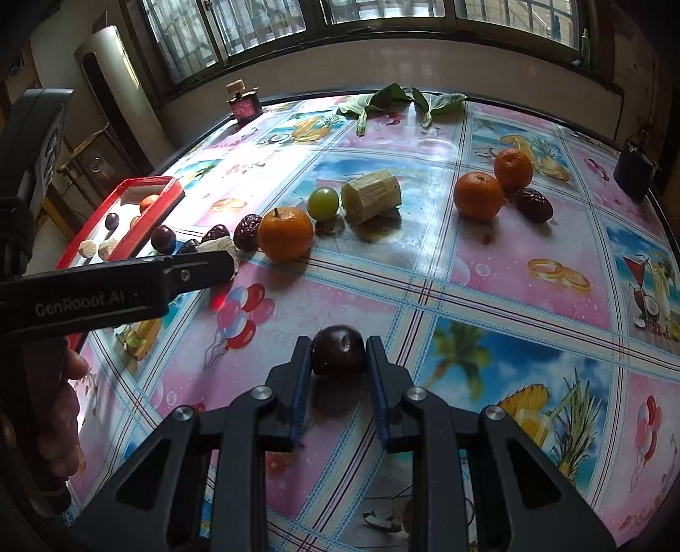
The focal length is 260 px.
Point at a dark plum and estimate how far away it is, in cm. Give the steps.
Location: (339, 349)
Endpoints: (335, 325), (340, 377)
Size in the image = √((340 - 335)² + (377 - 325)²) = 52 px
True size ≈ 2.4 cm
Depth = focal length × true size / size in the image = 260 × 2.4 / 52 = 12.0 cm
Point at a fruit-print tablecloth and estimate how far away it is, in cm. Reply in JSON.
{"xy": [489, 272], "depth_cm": 14.0}
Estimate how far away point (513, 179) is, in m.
0.162
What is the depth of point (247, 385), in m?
0.130
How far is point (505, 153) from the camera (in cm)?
16.4
